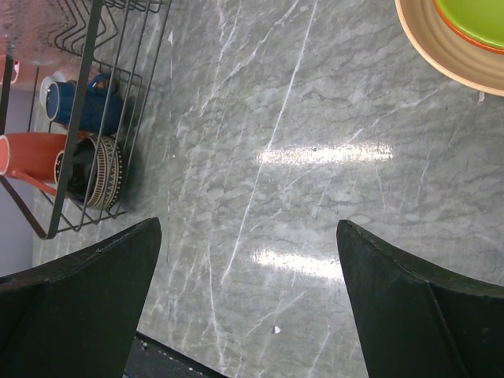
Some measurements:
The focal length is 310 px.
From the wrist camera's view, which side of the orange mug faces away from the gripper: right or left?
Left
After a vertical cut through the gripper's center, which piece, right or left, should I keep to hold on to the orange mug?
Left
